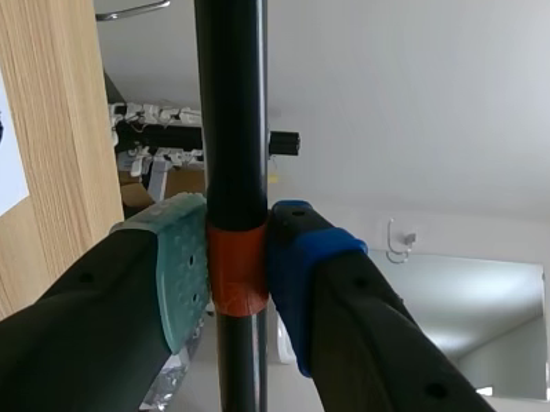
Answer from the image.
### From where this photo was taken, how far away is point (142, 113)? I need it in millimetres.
1850 mm

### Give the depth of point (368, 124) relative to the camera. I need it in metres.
2.022 m

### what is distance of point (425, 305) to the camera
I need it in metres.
2.388 m

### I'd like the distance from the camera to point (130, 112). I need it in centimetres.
185.3 cm

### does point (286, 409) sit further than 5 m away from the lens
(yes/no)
no

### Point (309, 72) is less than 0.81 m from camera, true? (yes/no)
no

